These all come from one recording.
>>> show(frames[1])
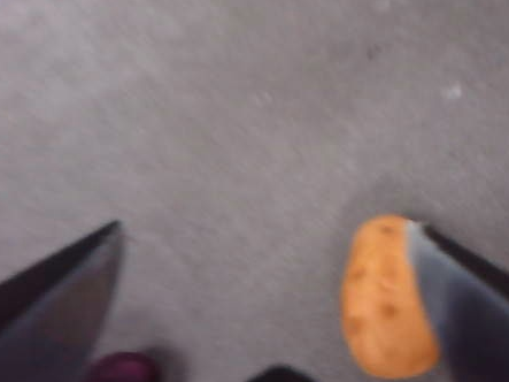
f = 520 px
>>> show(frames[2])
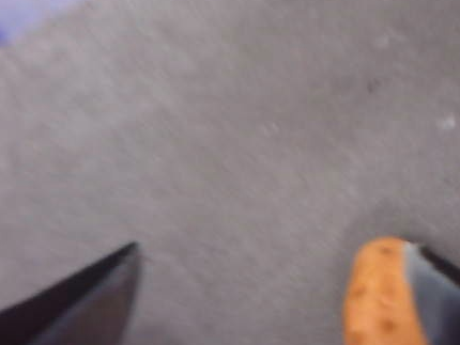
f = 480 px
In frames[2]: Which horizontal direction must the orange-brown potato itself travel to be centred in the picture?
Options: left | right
left
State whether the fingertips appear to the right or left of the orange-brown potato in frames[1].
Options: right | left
left
